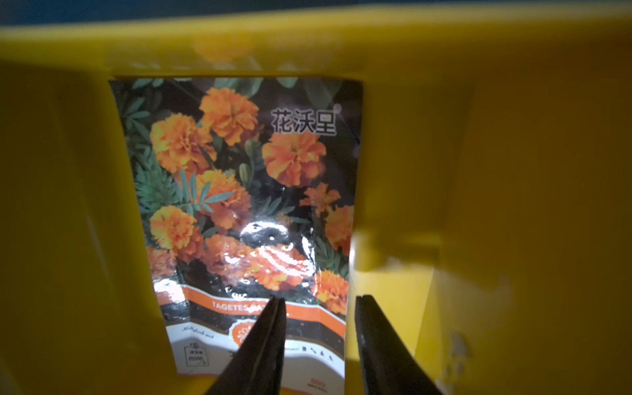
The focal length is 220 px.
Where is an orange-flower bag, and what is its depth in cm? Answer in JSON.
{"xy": [242, 150], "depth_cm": 10.1}
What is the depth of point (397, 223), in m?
0.103
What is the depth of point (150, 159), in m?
0.107
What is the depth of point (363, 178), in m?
0.099
